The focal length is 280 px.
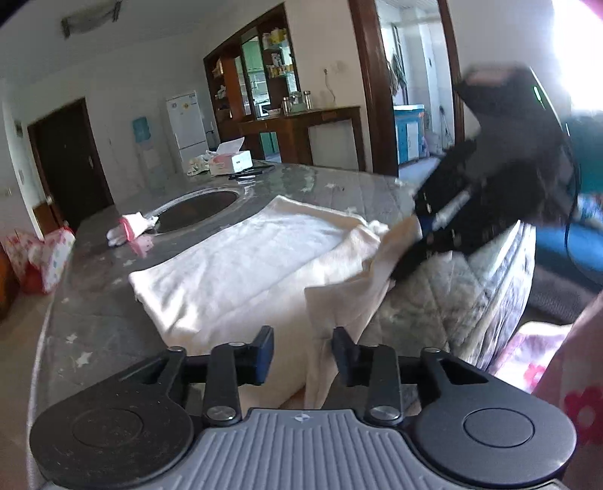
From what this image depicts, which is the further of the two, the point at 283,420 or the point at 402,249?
the point at 402,249

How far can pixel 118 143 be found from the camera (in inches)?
128.77

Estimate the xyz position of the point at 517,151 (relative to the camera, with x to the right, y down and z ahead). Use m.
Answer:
(0.156, -0.083, 0.148)

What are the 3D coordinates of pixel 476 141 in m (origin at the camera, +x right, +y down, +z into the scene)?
(0.146, -0.104, 0.187)

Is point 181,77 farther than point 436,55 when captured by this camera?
Yes

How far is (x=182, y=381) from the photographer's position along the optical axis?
80mm

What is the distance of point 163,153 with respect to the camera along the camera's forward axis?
373.3 centimetres

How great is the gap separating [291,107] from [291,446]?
2.665 metres

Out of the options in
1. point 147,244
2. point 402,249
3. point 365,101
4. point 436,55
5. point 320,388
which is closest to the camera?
point 320,388

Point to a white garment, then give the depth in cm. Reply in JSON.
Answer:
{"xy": [241, 260], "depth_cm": 32.9}

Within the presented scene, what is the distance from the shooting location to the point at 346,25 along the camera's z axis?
1642mm

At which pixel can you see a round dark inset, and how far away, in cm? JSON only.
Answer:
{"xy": [196, 209], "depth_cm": 57.0}

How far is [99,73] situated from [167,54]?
1.150m

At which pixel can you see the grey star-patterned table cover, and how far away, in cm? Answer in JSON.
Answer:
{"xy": [98, 313], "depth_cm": 29.5}

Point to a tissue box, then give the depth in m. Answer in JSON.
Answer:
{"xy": [230, 158], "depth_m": 0.771}

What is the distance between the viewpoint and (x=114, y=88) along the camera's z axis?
2.862 m

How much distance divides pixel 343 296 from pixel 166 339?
0.161m

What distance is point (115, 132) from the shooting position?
3.172 m

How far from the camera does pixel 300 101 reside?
229.6cm

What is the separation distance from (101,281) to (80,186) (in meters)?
4.307

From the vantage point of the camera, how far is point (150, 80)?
10.370 ft
